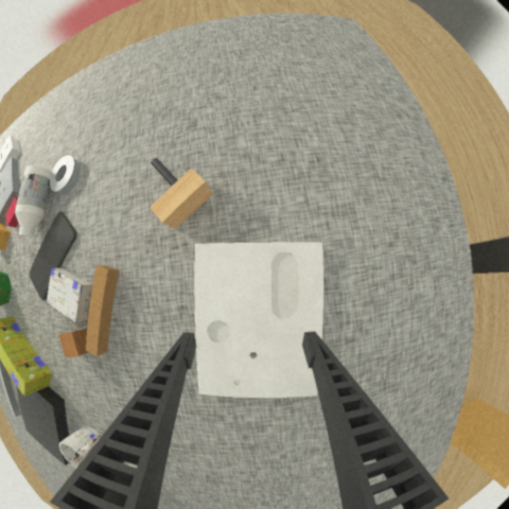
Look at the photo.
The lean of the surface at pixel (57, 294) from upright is 90 deg.
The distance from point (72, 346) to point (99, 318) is 3 inches.
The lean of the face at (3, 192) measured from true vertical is 89 deg.
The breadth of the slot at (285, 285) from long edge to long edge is 1 inch.
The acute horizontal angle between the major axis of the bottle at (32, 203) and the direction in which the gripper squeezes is 88 deg.
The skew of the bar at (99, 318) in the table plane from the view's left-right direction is 76 deg.
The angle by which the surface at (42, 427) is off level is 0 deg.
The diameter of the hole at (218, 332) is 1 inch.
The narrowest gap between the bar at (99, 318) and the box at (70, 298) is 1 inch.
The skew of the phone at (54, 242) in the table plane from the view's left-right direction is 50 deg.
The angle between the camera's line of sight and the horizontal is 84 deg.
